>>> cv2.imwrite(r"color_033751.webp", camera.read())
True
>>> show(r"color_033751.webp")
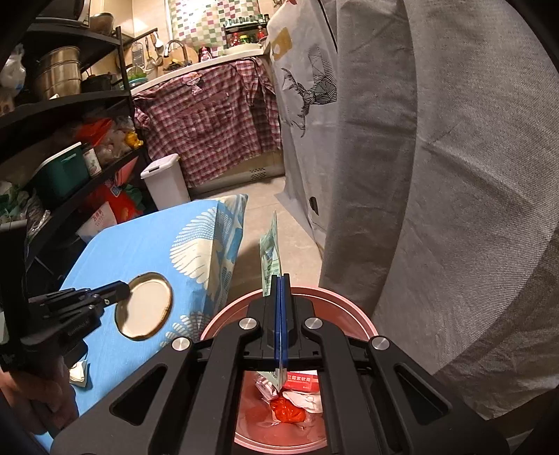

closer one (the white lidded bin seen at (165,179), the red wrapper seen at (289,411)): the red wrapper
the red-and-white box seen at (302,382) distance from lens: 0.328 metres
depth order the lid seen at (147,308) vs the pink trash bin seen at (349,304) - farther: the pink trash bin
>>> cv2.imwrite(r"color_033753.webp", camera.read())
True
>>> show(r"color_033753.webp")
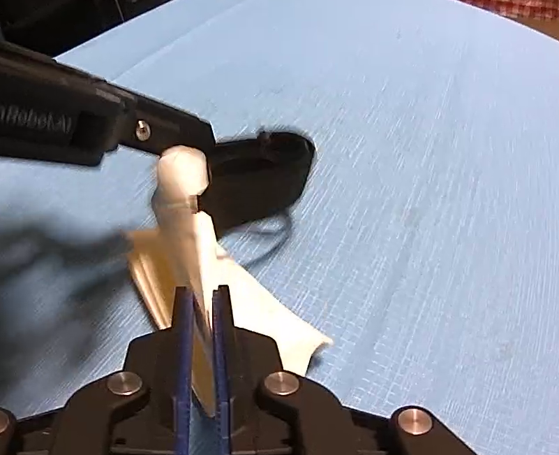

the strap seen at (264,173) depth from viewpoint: 0.160 metres
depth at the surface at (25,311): 0.157 metres
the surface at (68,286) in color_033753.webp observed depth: 0.168 metres
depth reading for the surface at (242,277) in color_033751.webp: 0.747 metres
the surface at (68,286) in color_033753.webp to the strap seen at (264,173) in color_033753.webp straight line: 0.097 metres
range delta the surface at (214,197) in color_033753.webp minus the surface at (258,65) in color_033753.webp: -0.148 metres
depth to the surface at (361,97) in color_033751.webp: 0.214 metres
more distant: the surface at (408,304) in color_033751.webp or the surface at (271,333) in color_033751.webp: the surface at (408,304) in color_033751.webp
